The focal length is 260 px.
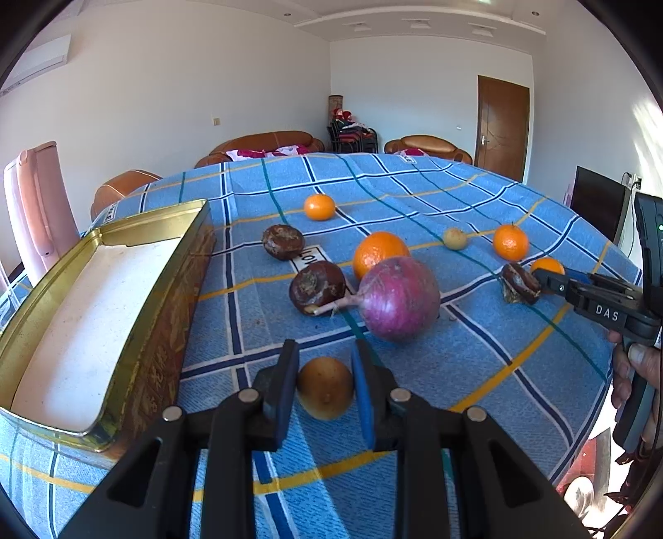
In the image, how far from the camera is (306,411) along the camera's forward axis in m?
0.104

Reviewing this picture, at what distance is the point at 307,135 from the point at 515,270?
3712mm

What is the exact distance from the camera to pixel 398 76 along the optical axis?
297.4 cm

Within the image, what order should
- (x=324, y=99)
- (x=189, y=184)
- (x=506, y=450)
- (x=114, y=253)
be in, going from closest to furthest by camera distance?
1. (x=506, y=450)
2. (x=114, y=253)
3. (x=189, y=184)
4. (x=324, y=99)

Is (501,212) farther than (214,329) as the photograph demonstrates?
Yes

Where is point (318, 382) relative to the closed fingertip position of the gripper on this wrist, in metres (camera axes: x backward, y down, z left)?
(0.031, 0.006, 0.002)

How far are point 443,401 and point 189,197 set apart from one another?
0.432 meters

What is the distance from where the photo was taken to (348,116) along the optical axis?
11.538 feet

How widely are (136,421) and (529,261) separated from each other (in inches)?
14.75

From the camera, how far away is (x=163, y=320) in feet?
0.406

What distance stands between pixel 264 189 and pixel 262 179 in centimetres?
2.6

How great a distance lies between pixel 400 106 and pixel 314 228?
13.980ft

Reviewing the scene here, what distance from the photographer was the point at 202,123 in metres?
2.115

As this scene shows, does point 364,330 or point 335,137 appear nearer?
point 364,330

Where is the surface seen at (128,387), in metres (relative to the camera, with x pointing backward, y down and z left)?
(-0.076, 0.044, 0.083)

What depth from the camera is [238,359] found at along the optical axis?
0.143m

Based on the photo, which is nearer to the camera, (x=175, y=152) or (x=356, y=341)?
(x=356, y=341)

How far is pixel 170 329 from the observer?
0.132 meters

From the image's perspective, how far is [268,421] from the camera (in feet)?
0.229

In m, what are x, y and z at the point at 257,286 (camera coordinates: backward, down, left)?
(-0.203, 0.003, 0.055)

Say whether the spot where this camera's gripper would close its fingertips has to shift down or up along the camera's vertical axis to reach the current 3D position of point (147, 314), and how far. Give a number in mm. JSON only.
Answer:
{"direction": "up", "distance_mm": 18}

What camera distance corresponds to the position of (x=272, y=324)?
16.7cm

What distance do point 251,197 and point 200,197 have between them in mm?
89

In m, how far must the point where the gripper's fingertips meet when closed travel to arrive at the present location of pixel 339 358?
0.018

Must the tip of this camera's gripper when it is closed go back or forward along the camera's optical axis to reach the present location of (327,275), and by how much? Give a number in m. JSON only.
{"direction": "forward", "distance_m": 0.036}

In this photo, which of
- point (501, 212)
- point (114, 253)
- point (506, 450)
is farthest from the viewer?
point (501, 212)

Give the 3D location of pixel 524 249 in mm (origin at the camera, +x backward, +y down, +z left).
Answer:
(-219, -39, -226)
